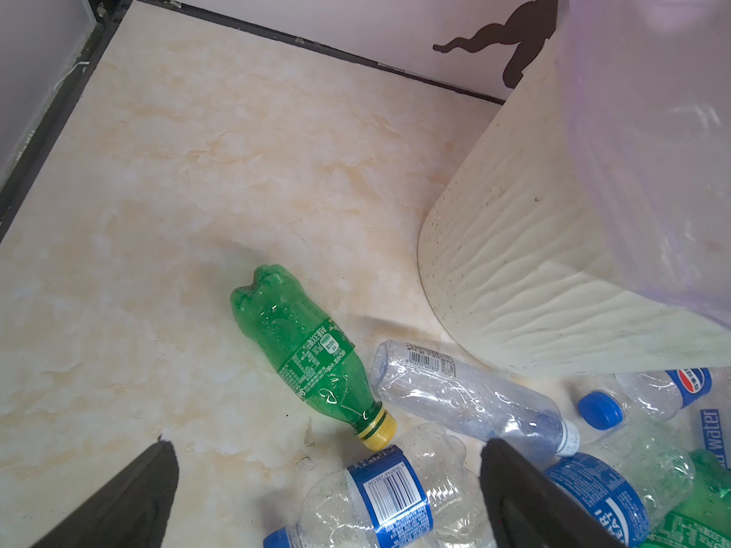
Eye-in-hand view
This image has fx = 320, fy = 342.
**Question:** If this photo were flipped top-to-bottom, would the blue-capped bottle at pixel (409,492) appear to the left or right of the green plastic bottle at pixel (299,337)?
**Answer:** Right.

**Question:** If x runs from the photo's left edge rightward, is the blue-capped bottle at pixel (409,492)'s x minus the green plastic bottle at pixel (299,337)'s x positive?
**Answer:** Yes.

